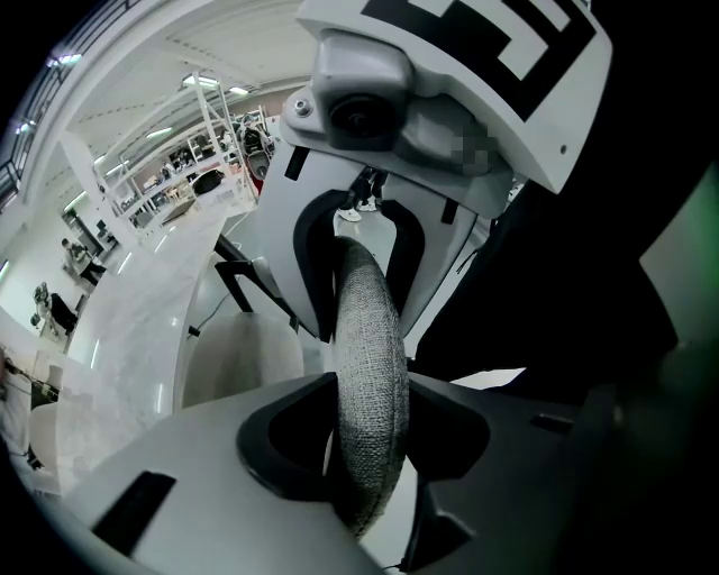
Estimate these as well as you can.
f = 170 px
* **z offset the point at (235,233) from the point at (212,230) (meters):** 1.28
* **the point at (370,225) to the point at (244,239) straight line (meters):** 1.23
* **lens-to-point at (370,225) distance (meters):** 1.50
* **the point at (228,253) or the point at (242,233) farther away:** point at (242,233)
